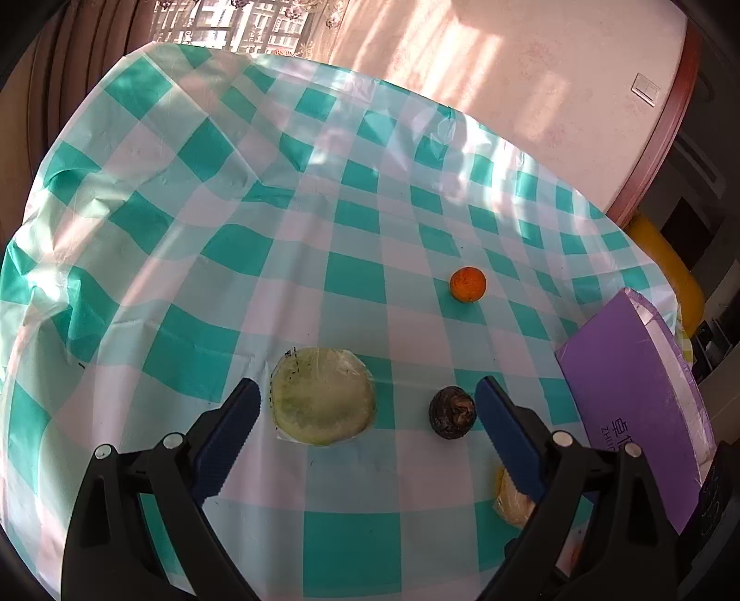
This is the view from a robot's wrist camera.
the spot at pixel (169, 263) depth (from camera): 196 mm
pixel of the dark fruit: (452, 412)
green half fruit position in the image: (322, 396)
